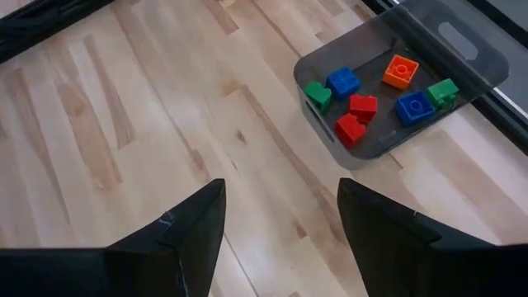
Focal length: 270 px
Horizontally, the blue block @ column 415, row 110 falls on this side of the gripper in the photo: right
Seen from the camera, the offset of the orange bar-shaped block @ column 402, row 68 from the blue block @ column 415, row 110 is 0 cm left, 6 cm up and 2 cm forward.
